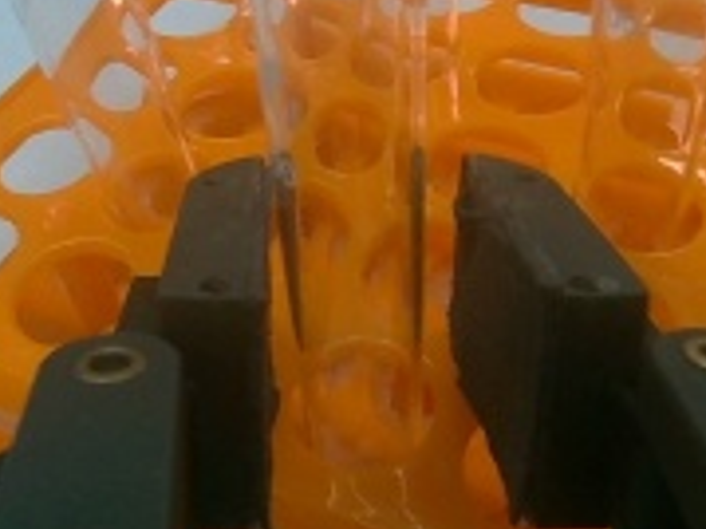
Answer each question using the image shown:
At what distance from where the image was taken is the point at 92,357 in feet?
0.233

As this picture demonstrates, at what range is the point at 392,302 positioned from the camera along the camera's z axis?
86 mm

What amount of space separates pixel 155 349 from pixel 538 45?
4.07 inches

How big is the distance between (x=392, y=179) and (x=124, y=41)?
0.050m

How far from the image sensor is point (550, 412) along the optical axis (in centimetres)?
7.8

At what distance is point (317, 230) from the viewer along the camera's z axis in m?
0.080

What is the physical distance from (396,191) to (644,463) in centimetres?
3.1

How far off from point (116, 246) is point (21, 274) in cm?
1.4

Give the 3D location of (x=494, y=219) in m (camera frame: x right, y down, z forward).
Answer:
(0.014, -0.005, 0.088)

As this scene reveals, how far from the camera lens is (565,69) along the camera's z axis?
0.482ft

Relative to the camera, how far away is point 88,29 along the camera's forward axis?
10.5 centimetres

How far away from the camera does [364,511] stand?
0.322 ft

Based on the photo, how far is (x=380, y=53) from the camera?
0.228 feet

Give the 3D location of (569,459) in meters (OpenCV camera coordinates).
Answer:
(0.020, 0.018, 0.081)

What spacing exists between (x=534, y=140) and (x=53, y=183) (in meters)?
0.080

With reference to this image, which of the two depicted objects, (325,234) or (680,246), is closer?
(325,234)

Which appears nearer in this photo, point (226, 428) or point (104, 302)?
point (226, 428)

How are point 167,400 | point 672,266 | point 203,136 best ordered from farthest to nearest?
point 203,136 > point 672,266 > point 167,400

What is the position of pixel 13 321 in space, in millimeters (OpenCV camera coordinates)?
(-48, 8, 118)

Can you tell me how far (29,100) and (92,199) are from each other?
1.22 inches

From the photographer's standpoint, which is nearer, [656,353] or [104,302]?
[656,353]

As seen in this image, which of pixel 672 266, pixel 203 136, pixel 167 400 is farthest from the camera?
pixel 203 136

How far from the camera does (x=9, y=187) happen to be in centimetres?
14.2
